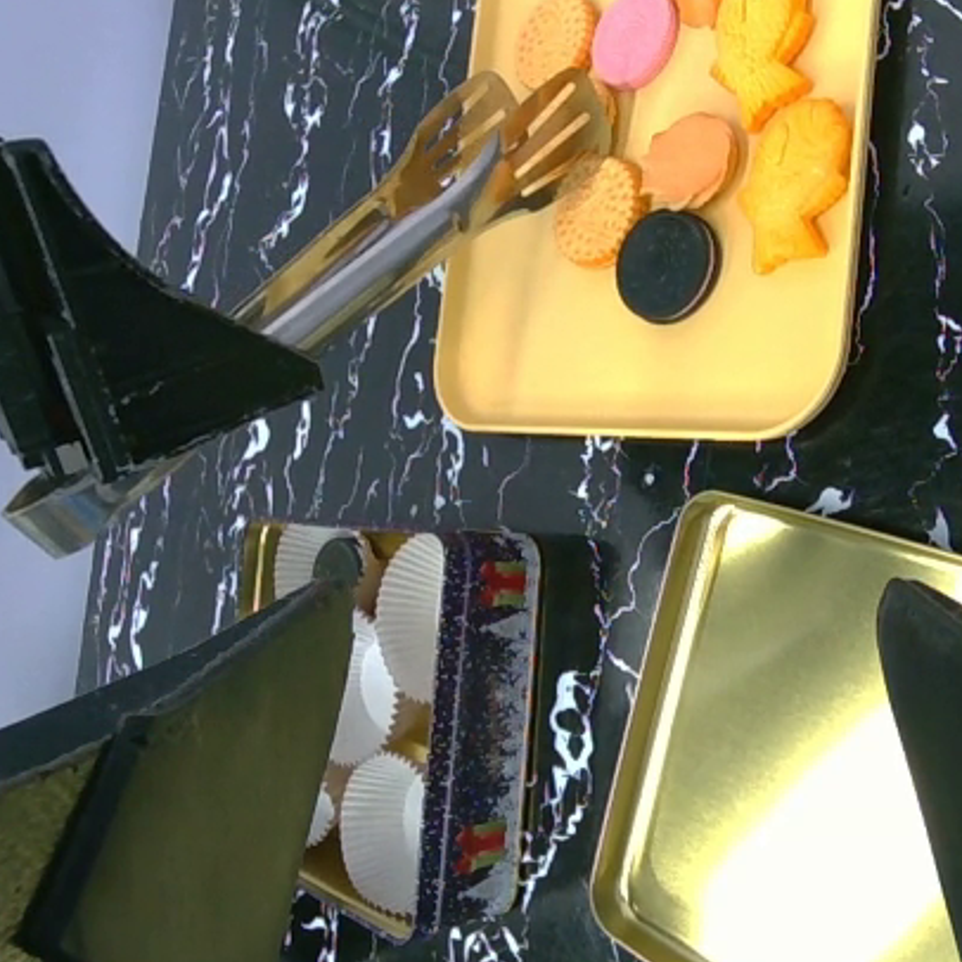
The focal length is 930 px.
Facing the lens head-on, would the orange cookie at (x=799, y=159) be off to your right or left?
Options: right | left
Answer: left
Suppose a fan blew on the black cookie at (x=669, y=254) from the side that faces the centre of the picture. Which way would it get pushed, right or left?
Options: left | right
Answer: right
Reading the photo row by row from the bottom, which of the black cookie at (x=669, y=254) or the round cookie at (x=553, y=46) would you reach first?
Options: the black cookie | the round cookie
Answer: the black cookie
